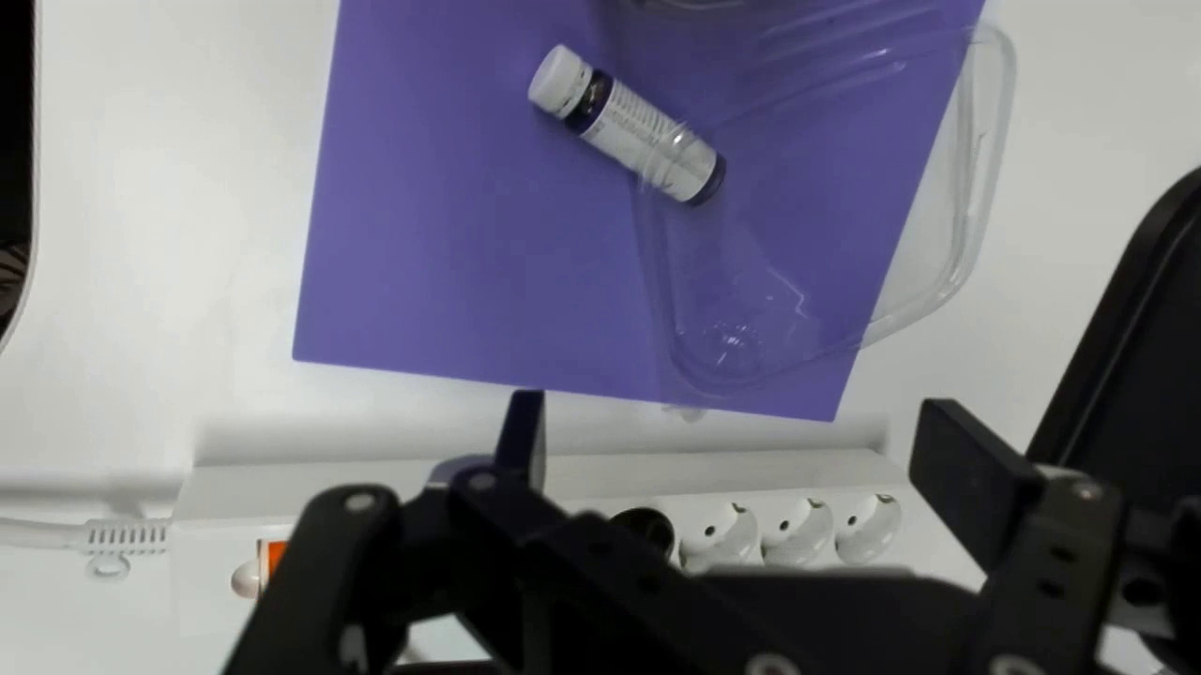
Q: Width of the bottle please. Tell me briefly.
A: roughly 2.4 cm
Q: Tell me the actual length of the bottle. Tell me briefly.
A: around 8.2 cm
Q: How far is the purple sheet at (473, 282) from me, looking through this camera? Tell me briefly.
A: 27.1 cm from the camera.
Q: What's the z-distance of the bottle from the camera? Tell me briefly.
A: Somewhere near 24.5 cm.
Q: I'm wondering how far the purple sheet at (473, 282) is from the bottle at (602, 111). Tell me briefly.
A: Somewhere around 8.2 cm.
